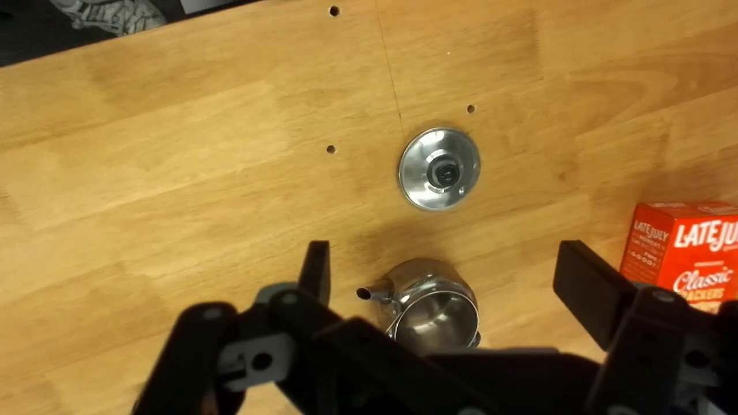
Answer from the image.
The z-distance from the camera to the kettle at (424, 271) is 48.0 cm.
Of the two, pixel (678, 306) and pixel (358, 155), the farther is pixel (358, 155).
The range from the camera to pixel (488, 137) is 48.1 cm.
Pixel (290, 180) has a depth from the camera of 45.2 cm.
Pixel (579, 269) lies at roughly 14.5 cm from the camera.
